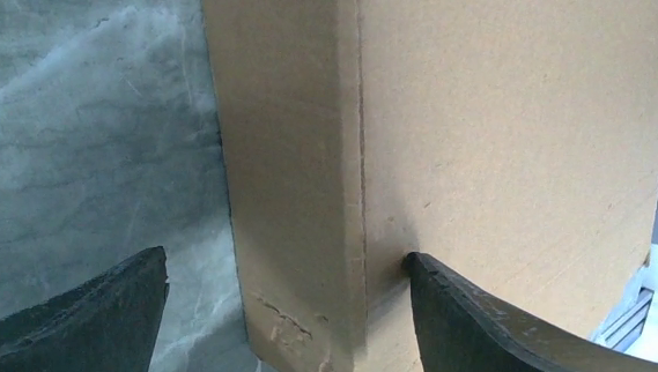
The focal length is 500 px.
[request] please estimate depth for the spot at pixel 426,190
[reply] 14.0 cm
[request] Distance of the spot at pixel 475,295 from the lens?
[reply] 10.7 cm
[request] Which is nearest the camera out of the spot at pixel 367,143 and the spot at pixel 585,291?
[reply] the spot at pixel 367,143
[request] Quick sanity check: the spot at pixel 345,287 more than 8.6 cm out from the camera?
[reply] yes
